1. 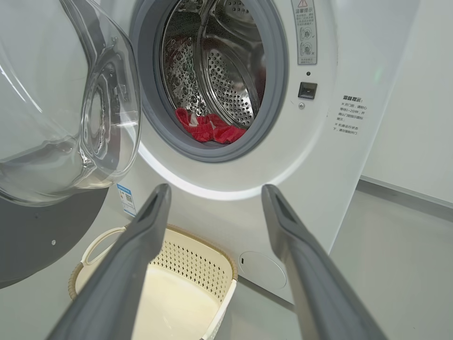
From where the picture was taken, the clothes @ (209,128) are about 21.3in away.
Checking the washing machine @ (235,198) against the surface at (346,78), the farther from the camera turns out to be the washing machine @ (235,198).
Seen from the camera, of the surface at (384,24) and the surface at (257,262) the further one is the surface at (257,262).
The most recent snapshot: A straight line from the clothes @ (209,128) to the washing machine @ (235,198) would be 7.3in long.
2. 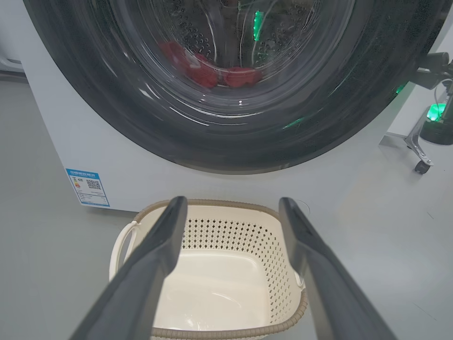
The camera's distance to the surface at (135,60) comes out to 13.5in.
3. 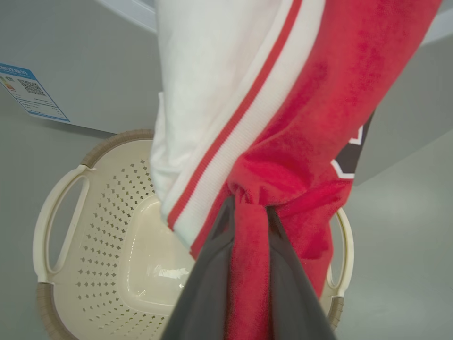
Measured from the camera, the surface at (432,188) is 18.4in away.
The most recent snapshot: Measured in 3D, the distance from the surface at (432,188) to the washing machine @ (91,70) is 26.6in.
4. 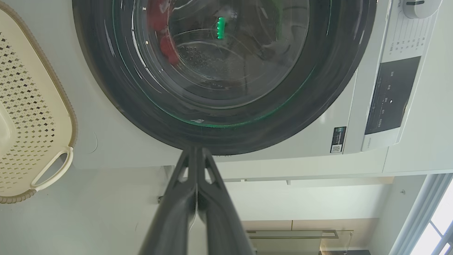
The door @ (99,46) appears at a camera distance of 14.5in.
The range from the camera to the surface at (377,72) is 16.5in.
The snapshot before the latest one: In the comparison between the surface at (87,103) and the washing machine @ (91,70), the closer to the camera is the washing machine @ (91,70).
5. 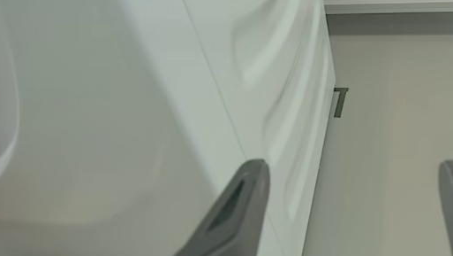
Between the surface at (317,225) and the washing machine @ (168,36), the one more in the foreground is the washing machine @ (168,36).
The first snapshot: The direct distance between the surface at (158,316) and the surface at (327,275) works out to 20.7in.
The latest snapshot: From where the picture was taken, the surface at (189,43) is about 11.9in away.
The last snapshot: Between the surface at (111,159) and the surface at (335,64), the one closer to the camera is the surface at (111,159).
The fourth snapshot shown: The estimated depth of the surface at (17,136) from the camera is 15.9in.
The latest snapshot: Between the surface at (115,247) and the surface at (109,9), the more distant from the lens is the surface at (115,247).
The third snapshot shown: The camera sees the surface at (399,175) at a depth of 18.6in.
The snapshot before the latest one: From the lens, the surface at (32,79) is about 14.7in away.
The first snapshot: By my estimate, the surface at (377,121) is 11.6in from the camera.
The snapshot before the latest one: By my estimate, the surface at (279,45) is 16.5in from the camera.
